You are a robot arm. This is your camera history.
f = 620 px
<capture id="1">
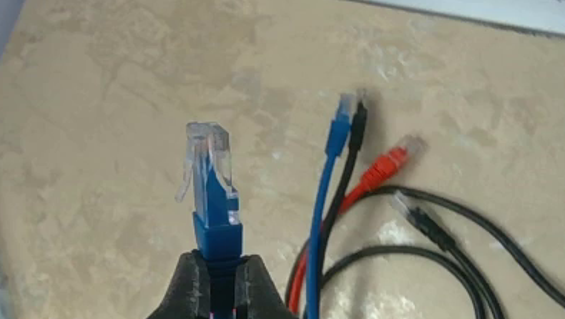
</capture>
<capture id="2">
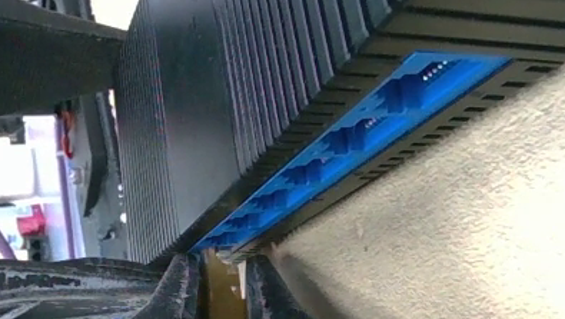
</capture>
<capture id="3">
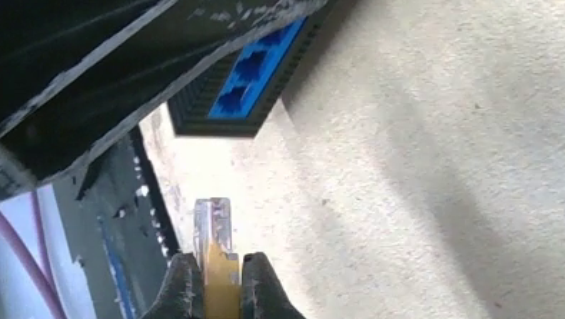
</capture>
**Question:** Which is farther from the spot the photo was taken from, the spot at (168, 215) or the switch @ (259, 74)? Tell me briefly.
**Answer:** The spot at (168, 215).

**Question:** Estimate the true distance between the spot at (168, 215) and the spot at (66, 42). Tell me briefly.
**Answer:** About 0.185 meters.

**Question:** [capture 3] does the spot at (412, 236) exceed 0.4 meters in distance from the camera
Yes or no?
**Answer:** no

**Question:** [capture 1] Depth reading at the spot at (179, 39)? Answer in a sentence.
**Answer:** That's 0.559 meters.

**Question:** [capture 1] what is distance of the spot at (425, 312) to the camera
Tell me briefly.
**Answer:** Roughly 0.370 meters from the viewpoint.

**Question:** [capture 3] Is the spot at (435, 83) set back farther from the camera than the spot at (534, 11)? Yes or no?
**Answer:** yes

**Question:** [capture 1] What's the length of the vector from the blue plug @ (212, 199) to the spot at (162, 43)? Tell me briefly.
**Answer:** Somewhere around 0.463 meters.

